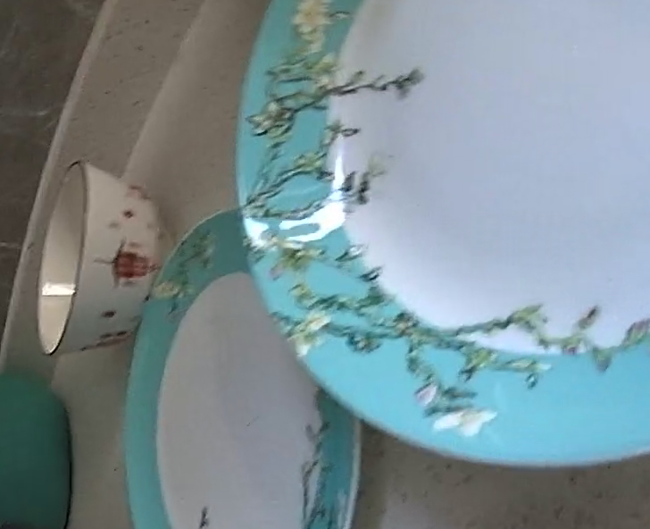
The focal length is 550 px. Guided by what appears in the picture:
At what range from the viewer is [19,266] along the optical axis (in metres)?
0.420

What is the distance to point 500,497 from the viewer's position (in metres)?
0.120

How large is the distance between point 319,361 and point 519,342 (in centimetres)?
5.0

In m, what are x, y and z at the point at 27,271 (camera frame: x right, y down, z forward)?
(-0.246, -0.005, 0.411)

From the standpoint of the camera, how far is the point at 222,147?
269mm

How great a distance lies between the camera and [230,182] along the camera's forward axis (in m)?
0.253

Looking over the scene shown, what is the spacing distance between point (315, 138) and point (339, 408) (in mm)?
92

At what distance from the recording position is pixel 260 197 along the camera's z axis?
7.10 inches

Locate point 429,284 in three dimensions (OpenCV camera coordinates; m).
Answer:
(0.028, 0.005, 0.147)

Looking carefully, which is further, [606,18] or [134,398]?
[134,398]

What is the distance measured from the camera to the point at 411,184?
0.163 metres

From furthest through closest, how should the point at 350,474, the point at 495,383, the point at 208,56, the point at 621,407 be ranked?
the point at 208,56
the point at 350,474
the point at 495,383
the point at 621,407

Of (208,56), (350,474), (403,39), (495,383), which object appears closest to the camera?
(495,383)

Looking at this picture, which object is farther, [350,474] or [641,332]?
[350,474]

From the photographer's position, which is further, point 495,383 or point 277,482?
point 277,482

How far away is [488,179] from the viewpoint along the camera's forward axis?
0.468 feet

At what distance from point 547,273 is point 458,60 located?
0.238 feet

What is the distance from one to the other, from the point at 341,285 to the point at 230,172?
0.120 meters

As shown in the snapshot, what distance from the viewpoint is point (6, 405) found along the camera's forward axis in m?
0.382

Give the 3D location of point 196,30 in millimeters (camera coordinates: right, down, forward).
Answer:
(-77, -160, 336)

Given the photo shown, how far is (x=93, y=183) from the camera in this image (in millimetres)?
258

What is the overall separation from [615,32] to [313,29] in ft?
0.360

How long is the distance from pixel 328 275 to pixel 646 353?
0.301 ft
